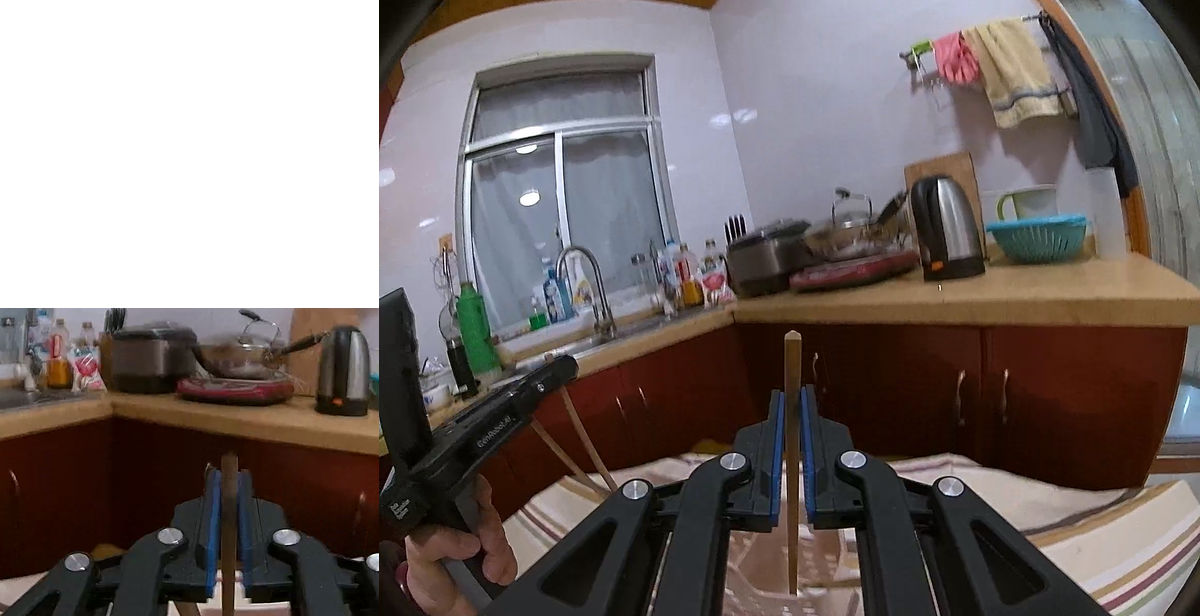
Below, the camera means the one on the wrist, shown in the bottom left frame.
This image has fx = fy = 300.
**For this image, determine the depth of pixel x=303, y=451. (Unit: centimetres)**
58.2 centimetres

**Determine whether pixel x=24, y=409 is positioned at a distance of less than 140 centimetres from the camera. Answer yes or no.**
yes

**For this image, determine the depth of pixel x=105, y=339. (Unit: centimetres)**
109.7 centimetres

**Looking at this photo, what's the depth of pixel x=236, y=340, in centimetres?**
77.5 centimetres

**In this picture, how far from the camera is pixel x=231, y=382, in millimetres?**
806 millimetres

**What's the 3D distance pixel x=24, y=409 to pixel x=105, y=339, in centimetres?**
57.6 centimetres

